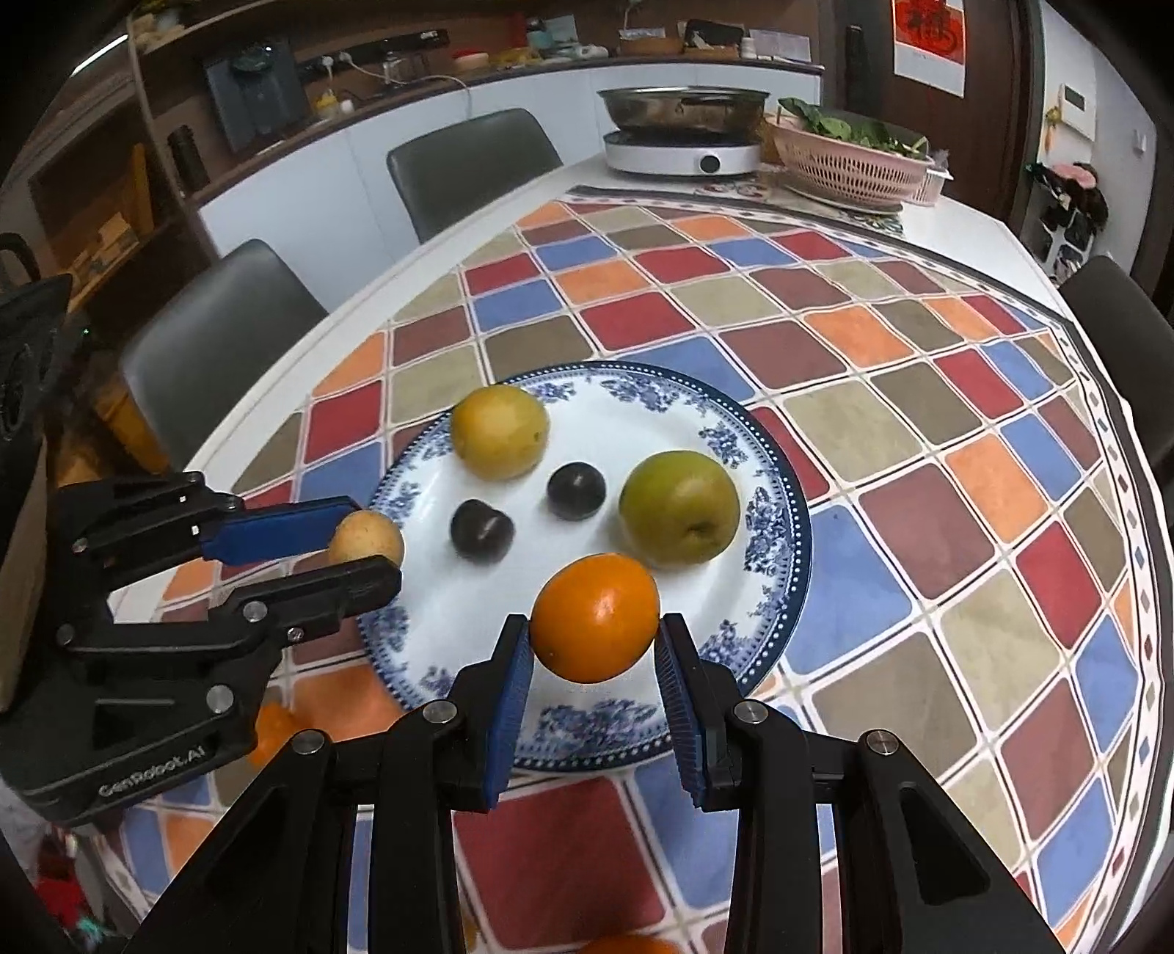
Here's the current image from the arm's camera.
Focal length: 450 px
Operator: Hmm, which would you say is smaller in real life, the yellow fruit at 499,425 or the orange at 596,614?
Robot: the orange
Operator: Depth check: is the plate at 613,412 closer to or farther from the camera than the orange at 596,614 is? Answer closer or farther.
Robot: farther
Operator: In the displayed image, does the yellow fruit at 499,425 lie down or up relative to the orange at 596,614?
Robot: up
